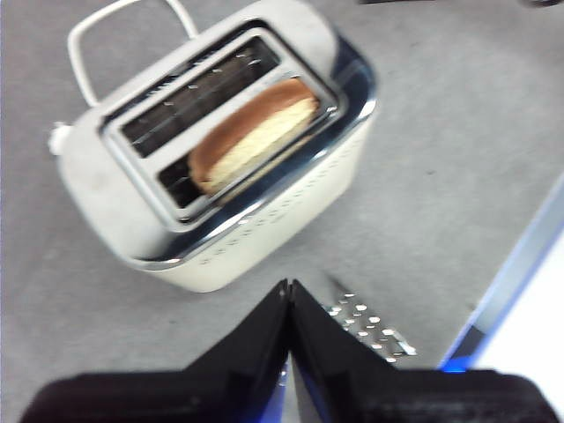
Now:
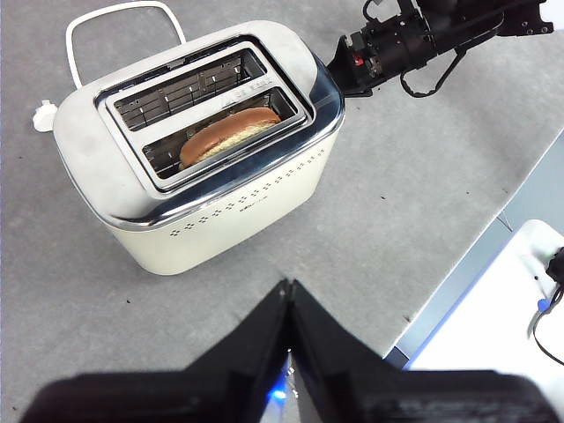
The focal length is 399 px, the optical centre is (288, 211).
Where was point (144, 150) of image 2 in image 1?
[158, 177]
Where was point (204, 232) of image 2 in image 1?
[237, 251]
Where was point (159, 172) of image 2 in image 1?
[177, 198]
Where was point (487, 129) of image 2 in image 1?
[546, 74]
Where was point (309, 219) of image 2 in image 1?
[351, 210]
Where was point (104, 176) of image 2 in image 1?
[120, 215]
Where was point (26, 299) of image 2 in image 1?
[74, 331]
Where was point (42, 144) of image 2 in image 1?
hidden
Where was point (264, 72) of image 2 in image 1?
[278, 62]
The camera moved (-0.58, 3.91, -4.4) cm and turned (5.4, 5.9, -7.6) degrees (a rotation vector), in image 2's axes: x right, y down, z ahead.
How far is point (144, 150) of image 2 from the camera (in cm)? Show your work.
Match in image 1: (158, 177)
Lens distortion: small
Corrected for the turn = (158, 177) rotated by (-5.4, -5.9, 7.6) degrees = (115, 194)
Disparity in y = 194 - 150 = 44 px
Pixels from centre = 194 - 211 = -17 px
Depth = (focal length · move down - pixels from centre · move ahead) / disparity = (399 · 3.91 - (-17) · (-4.4)) / 44 = (1560.09 - 74.8) / 44 = 1485.29 / 44 = 33.8 cm
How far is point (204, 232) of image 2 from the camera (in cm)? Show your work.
Match in image 1: (237, 251)
Lens distortion: small
Corrected for the turn = (237, 251) rotated by (-5.4, -5.9, 7.6) degrees = (186, 280)
Disparity in y = 280 - 232 = 48 px
Pixels from centre = 280 - 211 = 69 px
Depth = (focal length · move down - pixels from centre · move ahead) / disparity = (399 · 3.91 - 69 · (-4.4)) / 48 = (1560.09 - (-303.6)) / 48 = 1863.69 / 48 = 38.8 cm
